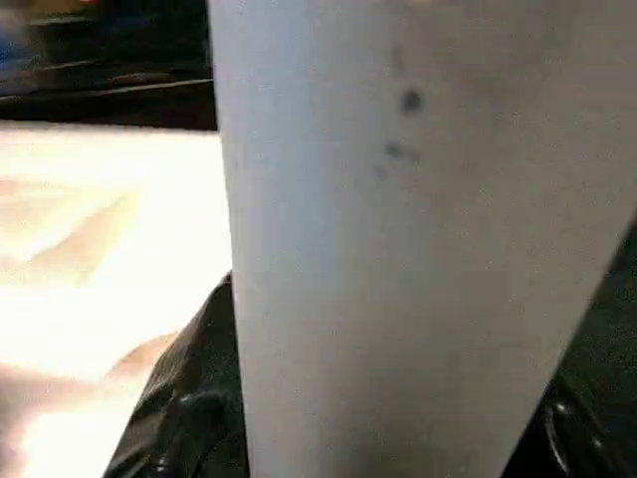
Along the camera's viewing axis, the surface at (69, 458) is 14.1 cm out.
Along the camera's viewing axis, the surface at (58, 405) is 15.0 cm out.
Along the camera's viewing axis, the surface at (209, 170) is 33.1 cm out.
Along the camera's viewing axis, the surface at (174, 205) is 27.3 cm out.
